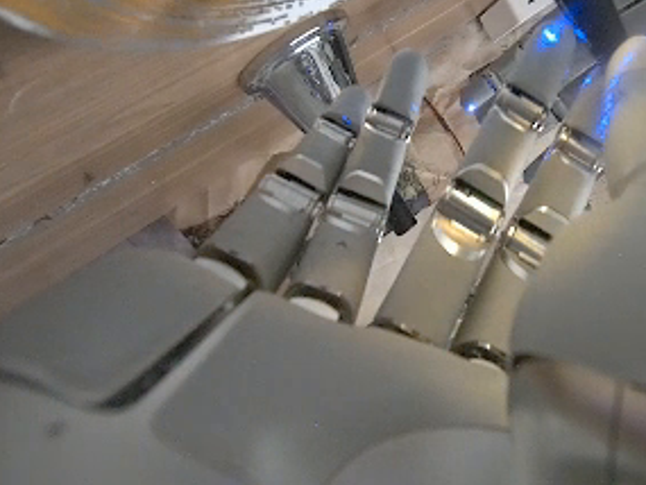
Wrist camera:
The straight-line distance between the surface at (132, 89) and the surface at (155, 75) is 10 millimetres.
Out of the surface at (209, 112) and the surface at (198, 50), the one further from the camera is the surface at (209, 112).
The surface at (143, 114) appears at a camera distance of 265 millimetres.
The distance of the surface at (180, 162) from the surface at (198, 50) is about 189 millimetres.
The distance of the surface at (159, 100) from the surface at (143, 114) is about 10 millimetres.
